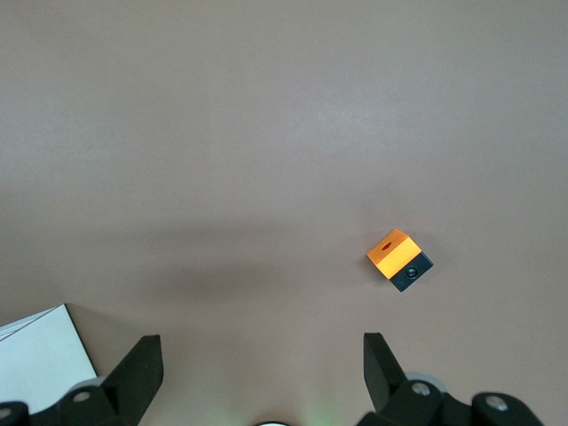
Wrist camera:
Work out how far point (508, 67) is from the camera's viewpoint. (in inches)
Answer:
22.8 in
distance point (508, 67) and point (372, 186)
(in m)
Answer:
0.302 m
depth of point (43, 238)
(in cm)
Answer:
64.6 cm
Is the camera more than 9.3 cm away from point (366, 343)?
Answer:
yes
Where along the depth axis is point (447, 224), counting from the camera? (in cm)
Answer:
62.3 cm
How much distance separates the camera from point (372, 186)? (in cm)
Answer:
61.6 cm
